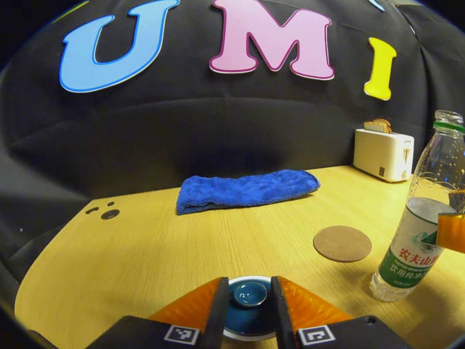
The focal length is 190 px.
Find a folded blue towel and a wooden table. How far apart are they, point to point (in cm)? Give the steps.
Folded blue towel: pixel (245, 191), depth ~ 47.2 cm
Wooden table: pixel (148, 255), depth ~ 26.8 cm
Difference across the image ~ 19.5 cm
Depth difference = 47.2 - 26.8 = 20.4 cm
Straight-line distance = sqrt(difference across the image**2 + depth difference**2) = sqrt(19.5**2 + 20.4**2) = 28.2 cm
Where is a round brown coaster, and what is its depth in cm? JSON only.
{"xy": [342, 243], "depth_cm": 26.2}
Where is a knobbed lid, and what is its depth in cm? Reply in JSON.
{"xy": [249, 298], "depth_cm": 12.0}
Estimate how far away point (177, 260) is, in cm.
25.9
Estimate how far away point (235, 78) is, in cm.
40.0
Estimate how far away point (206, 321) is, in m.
0.08
